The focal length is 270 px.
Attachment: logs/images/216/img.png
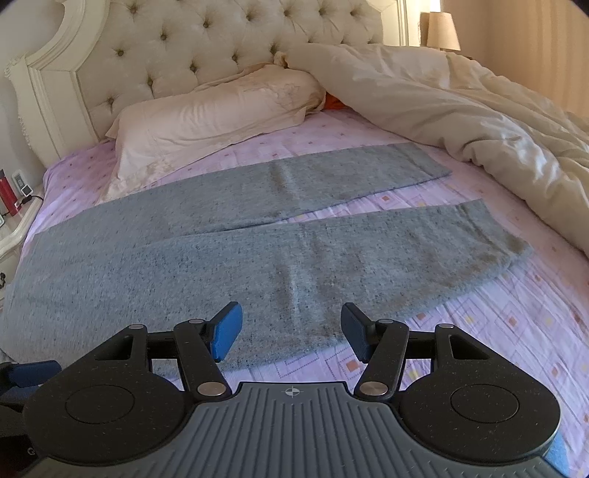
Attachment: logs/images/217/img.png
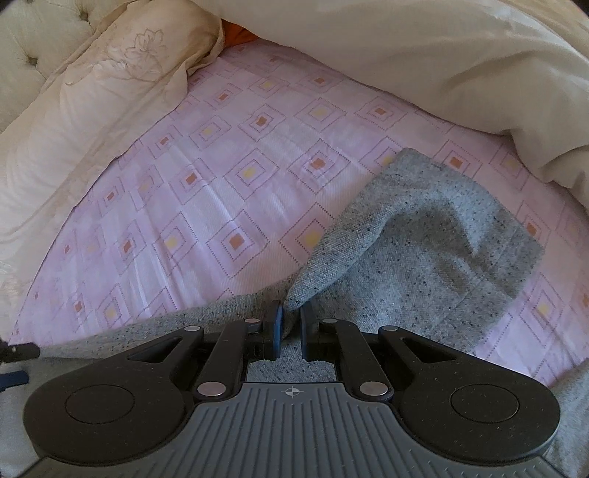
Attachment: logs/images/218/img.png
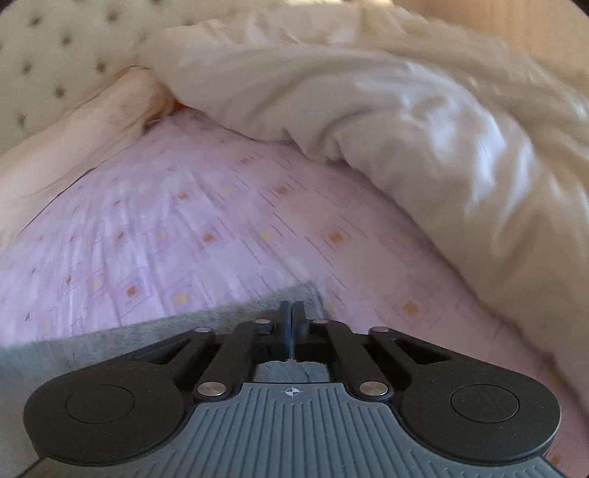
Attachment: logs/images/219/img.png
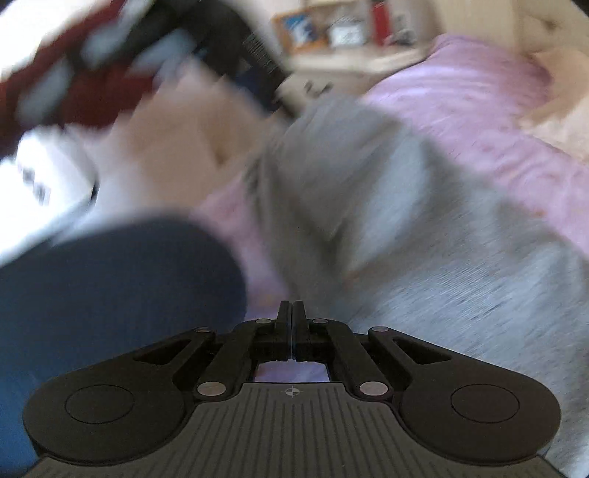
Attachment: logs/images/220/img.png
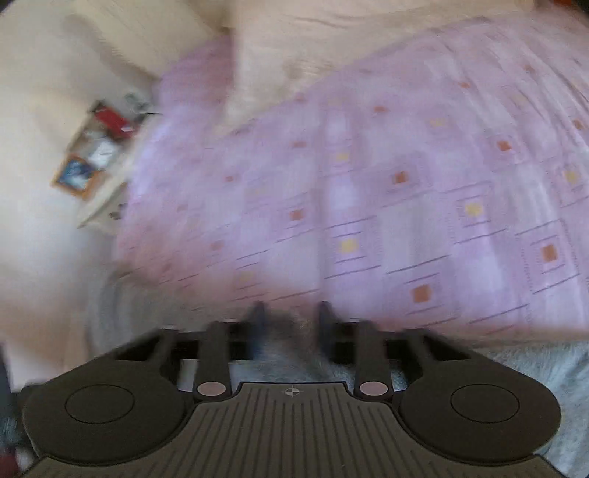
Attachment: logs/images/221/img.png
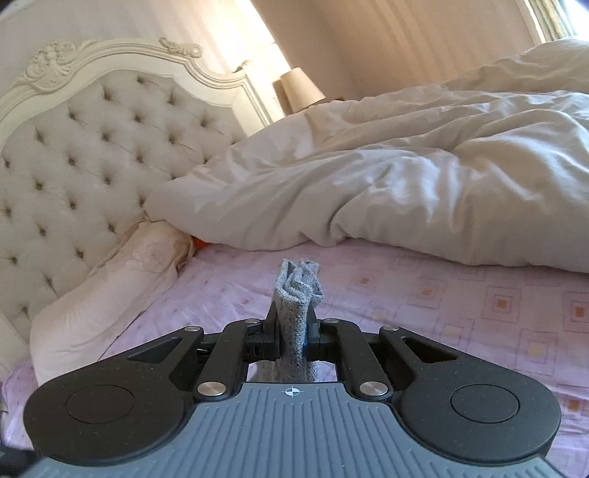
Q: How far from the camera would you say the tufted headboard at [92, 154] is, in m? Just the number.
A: 0.764
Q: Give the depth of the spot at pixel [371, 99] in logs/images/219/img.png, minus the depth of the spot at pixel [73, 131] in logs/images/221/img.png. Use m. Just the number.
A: -0.323
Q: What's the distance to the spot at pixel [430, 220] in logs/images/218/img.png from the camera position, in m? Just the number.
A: 0.179
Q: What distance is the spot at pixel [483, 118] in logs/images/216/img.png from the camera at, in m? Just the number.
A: 0.409
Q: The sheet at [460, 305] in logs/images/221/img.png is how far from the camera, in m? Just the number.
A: 0.215
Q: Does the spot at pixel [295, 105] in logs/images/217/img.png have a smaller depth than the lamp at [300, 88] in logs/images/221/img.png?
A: Yes.
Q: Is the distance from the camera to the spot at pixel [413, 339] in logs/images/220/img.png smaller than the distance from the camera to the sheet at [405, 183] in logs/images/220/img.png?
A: Yes.
